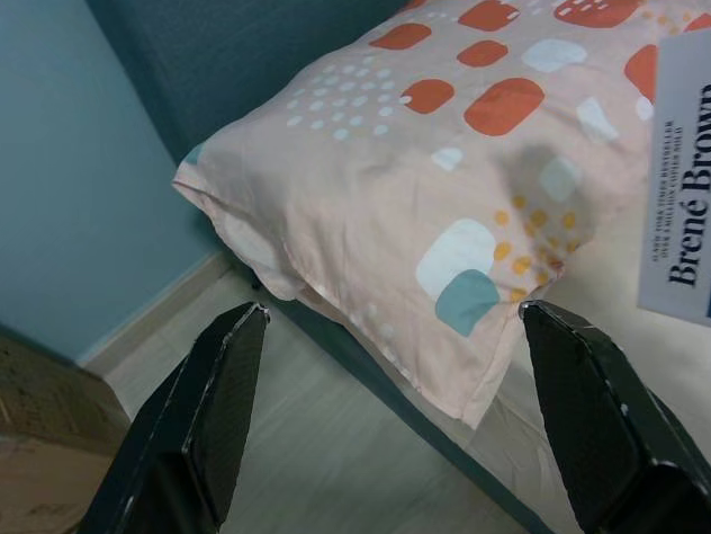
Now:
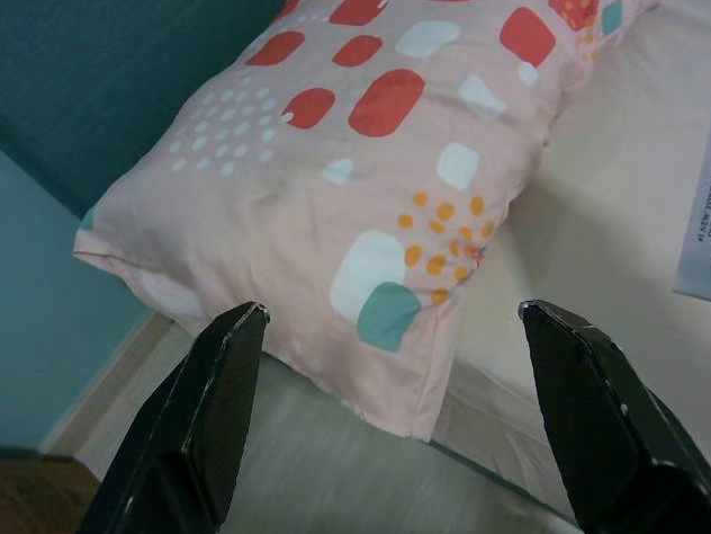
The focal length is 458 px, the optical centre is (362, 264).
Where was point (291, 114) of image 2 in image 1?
[410, 98]
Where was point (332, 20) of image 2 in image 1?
[461, 21]
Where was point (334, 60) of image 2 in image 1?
[458, 57]
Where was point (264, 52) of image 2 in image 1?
[389, 37]
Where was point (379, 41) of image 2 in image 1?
[505, 49]
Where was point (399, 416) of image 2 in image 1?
[453, 399]
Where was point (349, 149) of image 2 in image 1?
[461, 140]
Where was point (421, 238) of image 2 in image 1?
[512, 237]
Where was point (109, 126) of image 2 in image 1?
[229, 75]
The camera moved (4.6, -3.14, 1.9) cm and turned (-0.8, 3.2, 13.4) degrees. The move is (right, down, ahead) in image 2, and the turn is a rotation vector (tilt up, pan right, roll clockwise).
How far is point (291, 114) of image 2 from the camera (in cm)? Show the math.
Match in image 1: (410, 98)
Lens distortion: small
With the camera's turn undone = (410, 98) rotated by (0.8, -3.2, -13.4) degrees = (344, 87)
Parallax in x = 344 − 291 = 53 px
Pixels from centre = 344 − 362 = -18 px
Depth = (focal length × move right − pixels from centre × move ahead) / parallax = (458 × 4.6 − (-18) × 1.9) / 53 = (2106.8 − (-34.2)) / 53 = 2141 / 53 = 40.4 cm
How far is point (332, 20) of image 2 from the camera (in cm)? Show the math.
Match in image 1: (461, 21)
Lens distortion: small
With the camera's turn undone = (461, 21) rotated by (0.8, -3.2, -13.4) degrees = (376, 1)
Parallax in x = 376 − 332 = 44 px
Pixels from centre = 376 − 362 = 14 px
Depth = (focal length × move right − pixels from centre × move ahead) / parallax = (458 × 4.6 − 14 × 1.9) / 44 = (2106.8 − 26.6) / 44 = 2080.2 / 44 = 47.3 cm
